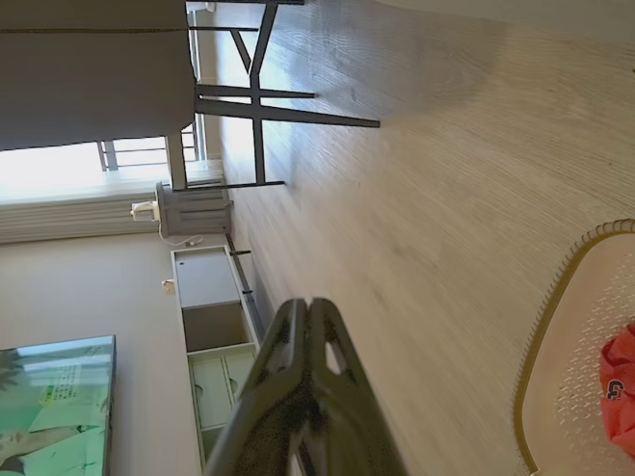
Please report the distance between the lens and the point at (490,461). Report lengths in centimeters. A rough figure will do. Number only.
83
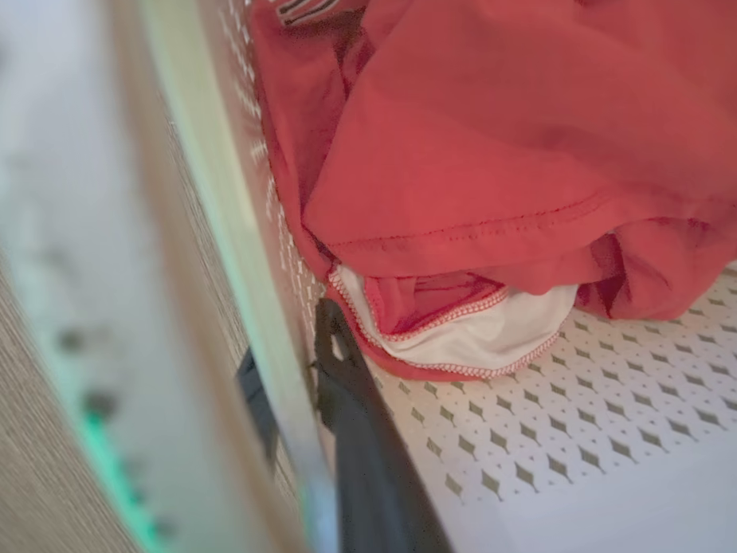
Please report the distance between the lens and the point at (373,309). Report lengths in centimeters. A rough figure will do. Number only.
15
